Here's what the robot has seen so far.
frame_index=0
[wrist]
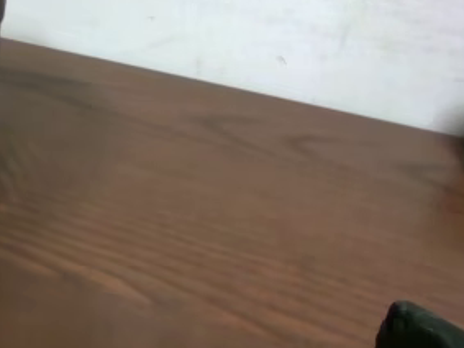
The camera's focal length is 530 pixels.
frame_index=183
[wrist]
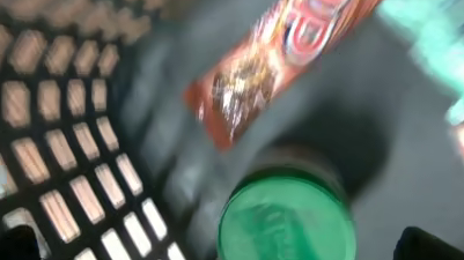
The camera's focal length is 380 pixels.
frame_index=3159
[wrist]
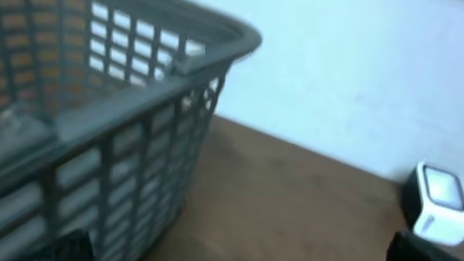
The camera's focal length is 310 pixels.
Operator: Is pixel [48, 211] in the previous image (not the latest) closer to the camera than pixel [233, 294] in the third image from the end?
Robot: Yes
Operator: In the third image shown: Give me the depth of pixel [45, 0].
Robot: 0.382 m
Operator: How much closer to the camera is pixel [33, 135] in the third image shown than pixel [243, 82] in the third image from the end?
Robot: 0.505 m
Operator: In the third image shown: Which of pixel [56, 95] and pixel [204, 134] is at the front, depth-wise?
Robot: Pixel [204, 134]
